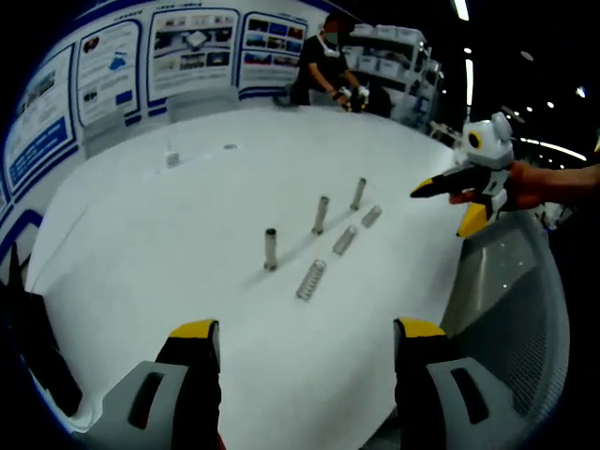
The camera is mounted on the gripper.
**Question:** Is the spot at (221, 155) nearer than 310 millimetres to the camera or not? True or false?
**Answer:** False.

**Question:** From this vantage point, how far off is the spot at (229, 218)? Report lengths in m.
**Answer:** 0.285 metres.

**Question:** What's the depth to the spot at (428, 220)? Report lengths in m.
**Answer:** 0.353 metres.

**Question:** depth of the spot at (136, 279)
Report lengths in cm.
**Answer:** 18.3 centimetres.

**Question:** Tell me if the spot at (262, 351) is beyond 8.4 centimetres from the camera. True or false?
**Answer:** True.

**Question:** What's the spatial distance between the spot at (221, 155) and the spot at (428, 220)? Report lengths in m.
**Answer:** 0.506 metres.

